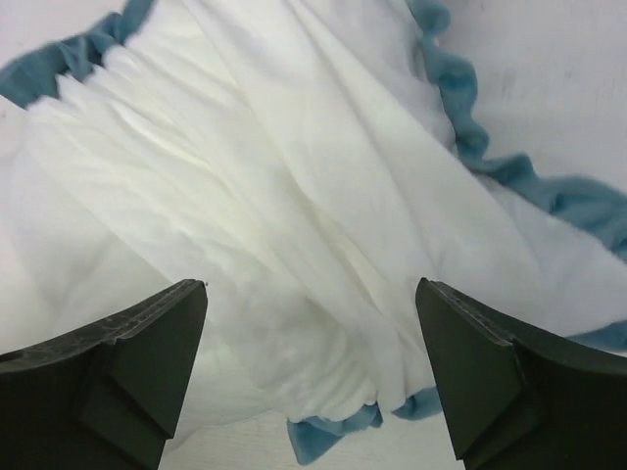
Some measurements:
In this image, is point 567,369 over 10 cm away from the camera? Write 1 for yes and 0 for no. 0
What's the distance from my viewpoint to point 547,117 in cm? Number only. 35.2
From the camera, how far is point 118,446 in cm? Number only. 8.4
Find the distance between point 96,417 and the camera. In cm, please. Number only. 7.6
Which lies at a shorter distance from the camera: point 525,324 or point 549,105? point 525,324
